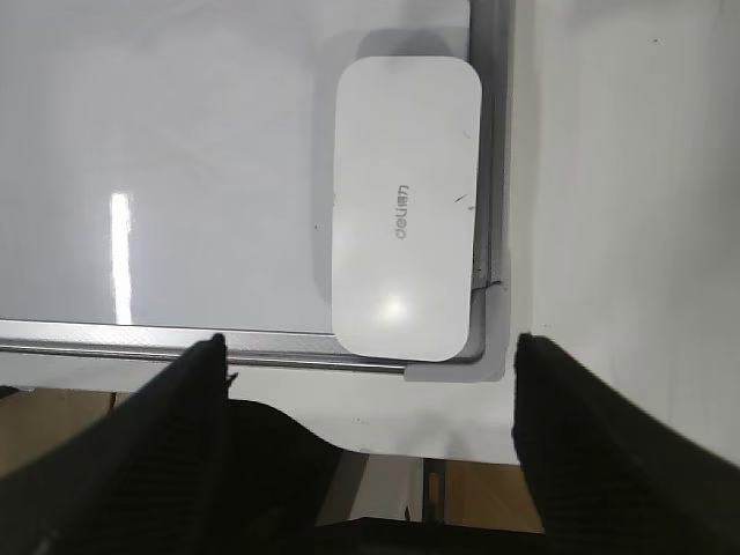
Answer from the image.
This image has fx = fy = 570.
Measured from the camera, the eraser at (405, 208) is 24.8 centimeters away.
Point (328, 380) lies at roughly 30.4 centimeters from the camera.
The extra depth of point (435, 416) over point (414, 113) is 5.1 centimeters.
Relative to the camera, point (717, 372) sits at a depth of 27.3 centimeters.
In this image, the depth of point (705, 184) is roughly 26.4 centimeters.
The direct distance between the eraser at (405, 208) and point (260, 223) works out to 8.7 centimeters.
